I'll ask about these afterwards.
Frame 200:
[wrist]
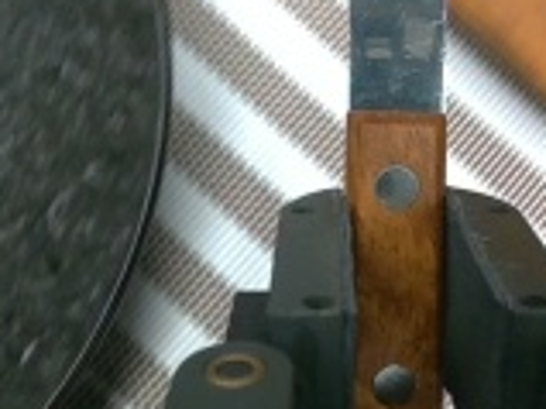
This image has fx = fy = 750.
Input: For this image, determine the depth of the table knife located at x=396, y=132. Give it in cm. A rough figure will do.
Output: 9
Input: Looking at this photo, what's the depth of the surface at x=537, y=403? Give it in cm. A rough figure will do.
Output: 7
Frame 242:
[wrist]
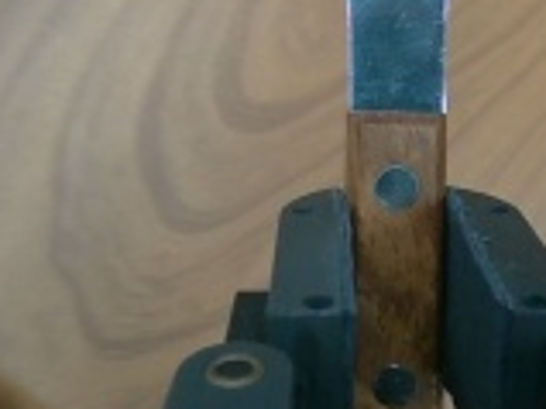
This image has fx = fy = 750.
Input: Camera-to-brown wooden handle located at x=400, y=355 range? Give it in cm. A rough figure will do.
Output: 9
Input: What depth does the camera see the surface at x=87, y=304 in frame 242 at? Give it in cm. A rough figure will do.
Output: 16
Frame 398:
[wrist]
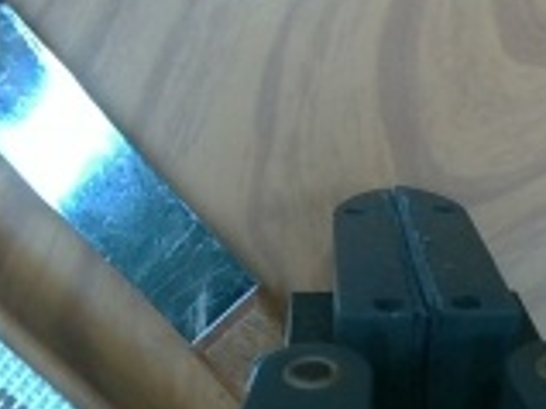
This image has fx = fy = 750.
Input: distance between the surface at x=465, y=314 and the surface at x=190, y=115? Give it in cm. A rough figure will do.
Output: 6
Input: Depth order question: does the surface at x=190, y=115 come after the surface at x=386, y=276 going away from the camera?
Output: yes
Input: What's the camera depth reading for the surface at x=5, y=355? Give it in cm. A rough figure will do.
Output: 11
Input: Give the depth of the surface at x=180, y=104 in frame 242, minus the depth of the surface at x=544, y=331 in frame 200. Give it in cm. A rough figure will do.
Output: 10
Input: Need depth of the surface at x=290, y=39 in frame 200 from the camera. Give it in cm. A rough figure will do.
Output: 18
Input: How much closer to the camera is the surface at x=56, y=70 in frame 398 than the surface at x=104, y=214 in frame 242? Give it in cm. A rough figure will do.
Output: 5
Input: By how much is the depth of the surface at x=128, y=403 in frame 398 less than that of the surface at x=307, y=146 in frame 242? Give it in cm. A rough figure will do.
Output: 6
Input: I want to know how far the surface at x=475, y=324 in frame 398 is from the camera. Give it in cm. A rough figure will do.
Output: 7
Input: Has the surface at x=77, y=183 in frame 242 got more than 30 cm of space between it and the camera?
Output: no
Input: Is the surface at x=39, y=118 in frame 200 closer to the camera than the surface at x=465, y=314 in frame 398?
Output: no
